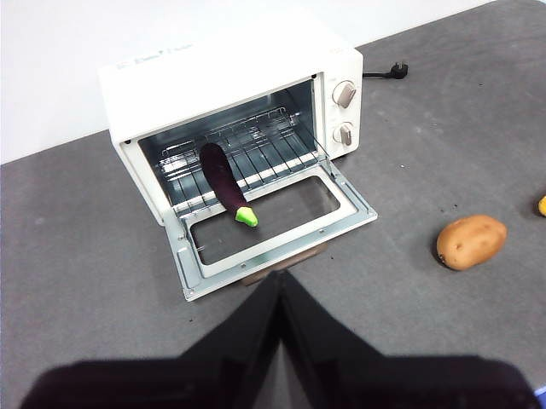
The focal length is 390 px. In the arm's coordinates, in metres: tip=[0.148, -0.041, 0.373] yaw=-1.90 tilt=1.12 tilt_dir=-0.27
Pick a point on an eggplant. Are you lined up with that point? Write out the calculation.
Eggplant: pixel (223, 182)
Going straight down, the gripper lands: below the image
Offset right in the image ≈ -0.111 m
Offset up in the image ≈ 0.327 m
Image right, in the arm's axes = (cos(yaw), sin(yaw)) = (cos(-1.90), sin(-1.90)) = (-0.323, -0.946)
Image up, in the arm's axes = (-sin(yaw), cos(yaw)) = (0.946, -0.323)
Move = offset right × image right + offset up × image up = -0.111 × (-0.323, -0.946) + 0.327 × (0.946, -0.323) = (0.345, -0.001) m
Goal = tip + move = (0.148, -0.041) + (0.345, -0.001) = (0.493, -0.042) m
Distance to move = √(0.345² + (-0.001)²) = 0.345 m
Lined up (within 0.02 m)? 0.345 ≥ 0.02, so no
